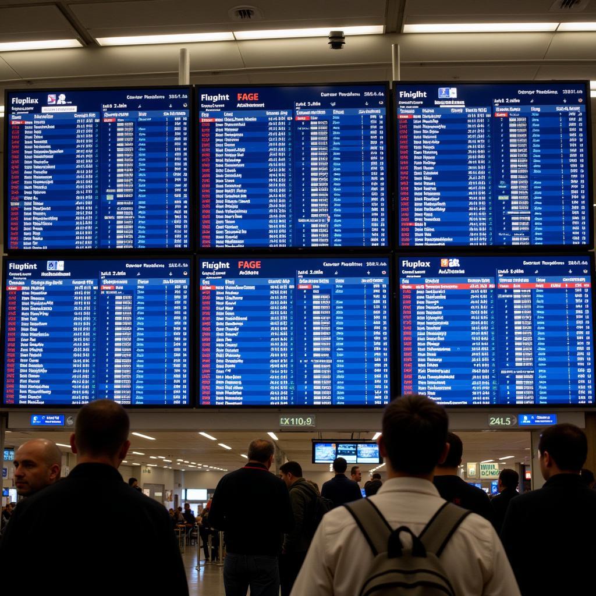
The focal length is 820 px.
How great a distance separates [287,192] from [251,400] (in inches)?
59.3

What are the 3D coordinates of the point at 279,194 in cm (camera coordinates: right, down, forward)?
(-13, -75, 589)

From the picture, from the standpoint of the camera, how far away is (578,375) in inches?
222

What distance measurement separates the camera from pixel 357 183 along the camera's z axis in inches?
231

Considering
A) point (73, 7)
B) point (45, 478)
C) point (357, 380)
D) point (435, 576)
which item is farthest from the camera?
point (73, 7)

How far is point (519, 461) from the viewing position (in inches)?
1142

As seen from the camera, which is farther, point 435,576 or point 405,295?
point 405,295

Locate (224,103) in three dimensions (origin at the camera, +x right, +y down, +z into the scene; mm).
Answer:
(-534, -1420, 6004)

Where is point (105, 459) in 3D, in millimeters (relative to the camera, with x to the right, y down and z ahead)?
(-564, 473, 2404)

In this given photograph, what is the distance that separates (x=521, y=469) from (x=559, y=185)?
2017 centimetres

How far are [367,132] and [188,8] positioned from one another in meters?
2.05

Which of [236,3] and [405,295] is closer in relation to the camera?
[405,295]

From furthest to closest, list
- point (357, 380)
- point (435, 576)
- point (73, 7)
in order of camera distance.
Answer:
point (73, 7) > point (357, 380) > point (435, 576)

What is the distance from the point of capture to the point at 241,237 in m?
5.86

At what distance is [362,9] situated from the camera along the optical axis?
6.82 meters

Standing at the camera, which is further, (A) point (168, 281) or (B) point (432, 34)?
(B) point (432, 34)

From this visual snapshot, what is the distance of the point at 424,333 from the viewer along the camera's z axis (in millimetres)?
5695

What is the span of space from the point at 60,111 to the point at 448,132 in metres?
2.85

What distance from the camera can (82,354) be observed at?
5801mm

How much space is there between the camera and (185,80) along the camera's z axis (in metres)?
6.36

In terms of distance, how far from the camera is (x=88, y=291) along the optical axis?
5.87 m

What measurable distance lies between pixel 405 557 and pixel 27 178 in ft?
16.4

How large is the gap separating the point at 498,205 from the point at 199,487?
57177 millimetres
